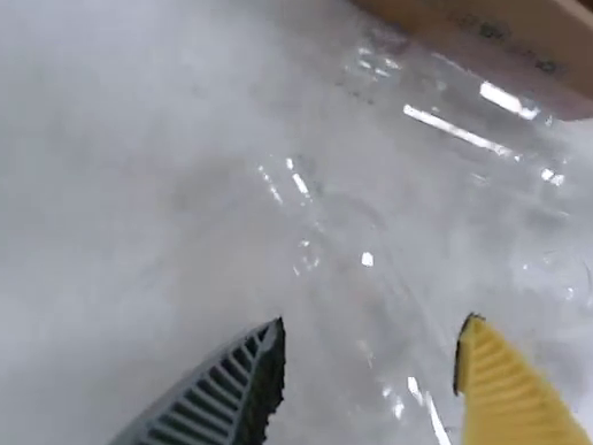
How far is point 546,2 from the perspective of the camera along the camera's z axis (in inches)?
5.65

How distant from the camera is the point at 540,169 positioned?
8.31 inches

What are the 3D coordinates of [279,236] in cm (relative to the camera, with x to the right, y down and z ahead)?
(-0.5, 0.5, 17.0)

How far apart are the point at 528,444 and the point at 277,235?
0.102 m

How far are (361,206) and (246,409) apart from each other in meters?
0.098

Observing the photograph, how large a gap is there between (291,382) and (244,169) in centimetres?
7.3

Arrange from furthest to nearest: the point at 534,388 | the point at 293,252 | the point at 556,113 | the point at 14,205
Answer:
the point at 556,113 → the point at 293,252 → the point at 14,205 → the point at 534,388

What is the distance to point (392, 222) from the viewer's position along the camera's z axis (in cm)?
18.6

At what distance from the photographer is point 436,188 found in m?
0.192

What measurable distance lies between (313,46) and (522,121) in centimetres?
9.4

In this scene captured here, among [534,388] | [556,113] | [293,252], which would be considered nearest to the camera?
[534,388]

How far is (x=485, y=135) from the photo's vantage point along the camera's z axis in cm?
20.0

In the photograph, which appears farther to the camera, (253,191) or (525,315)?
(525,315)

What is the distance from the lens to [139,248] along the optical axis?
0.154 meters

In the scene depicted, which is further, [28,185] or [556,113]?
[556,113]

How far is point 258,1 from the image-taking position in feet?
0.538

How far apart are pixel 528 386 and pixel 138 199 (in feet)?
0.370

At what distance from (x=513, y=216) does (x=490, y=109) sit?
4.4 centimetres

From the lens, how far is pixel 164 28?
0.154 meters

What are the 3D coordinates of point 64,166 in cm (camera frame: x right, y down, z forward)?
(-6.3, -1.5, 14.6)

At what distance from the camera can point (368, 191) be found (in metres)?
0.181

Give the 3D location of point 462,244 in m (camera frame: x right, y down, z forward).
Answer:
(0.065, 0.008, 0.199)

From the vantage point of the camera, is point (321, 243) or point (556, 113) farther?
point (556, 113)
